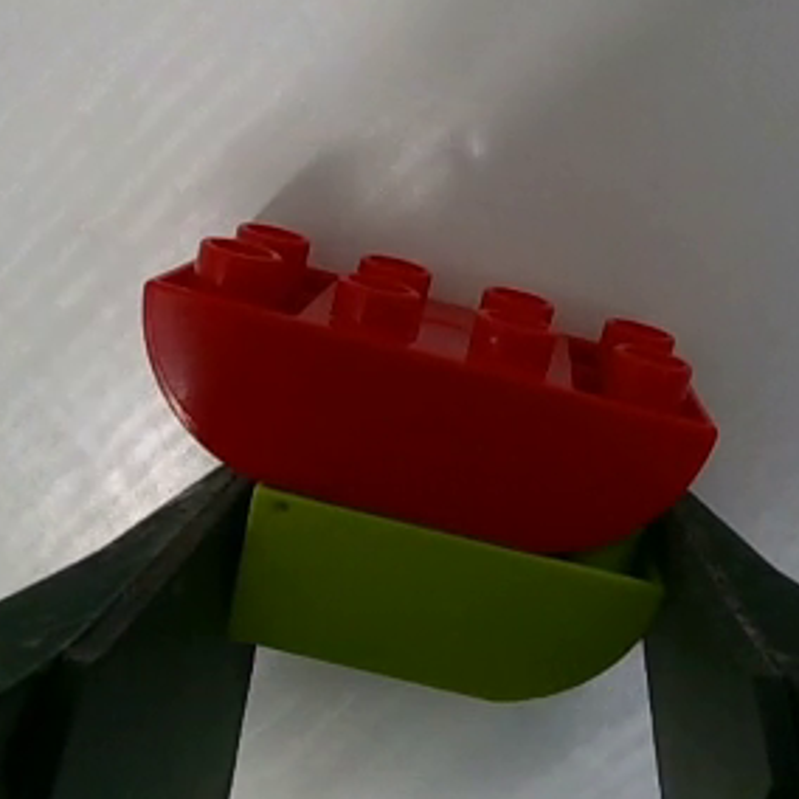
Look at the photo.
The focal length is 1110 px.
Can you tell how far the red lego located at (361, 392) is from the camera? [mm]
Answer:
That's 115 mm.
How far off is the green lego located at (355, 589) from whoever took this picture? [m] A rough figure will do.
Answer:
Looks like 0.12 m.
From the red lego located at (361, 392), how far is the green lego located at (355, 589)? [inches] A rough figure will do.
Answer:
It comes to 1 in.
